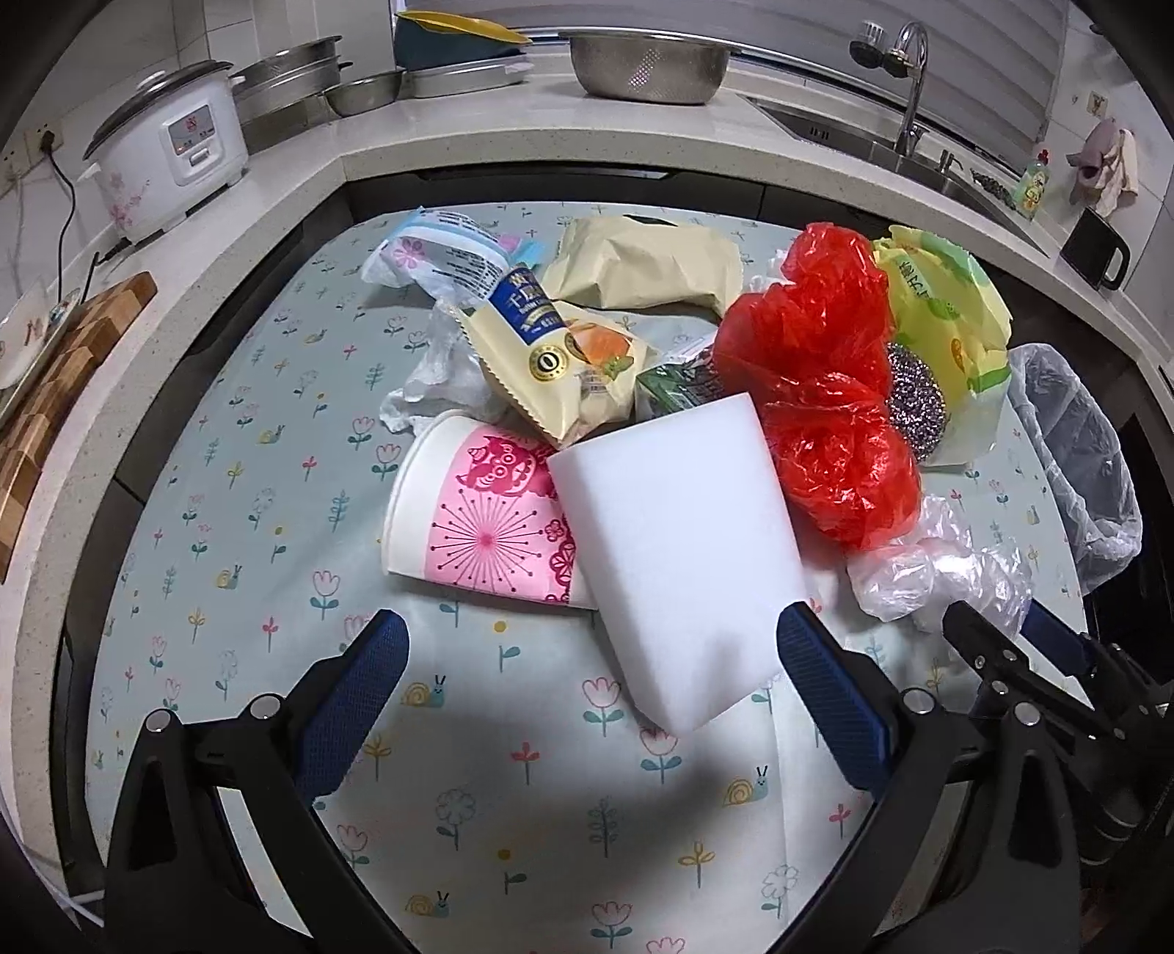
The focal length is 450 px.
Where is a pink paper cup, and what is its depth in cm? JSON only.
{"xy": [475, 511], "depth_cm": 15.9}
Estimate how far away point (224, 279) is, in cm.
26.3
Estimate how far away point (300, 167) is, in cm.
37.1
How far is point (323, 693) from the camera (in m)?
0.071
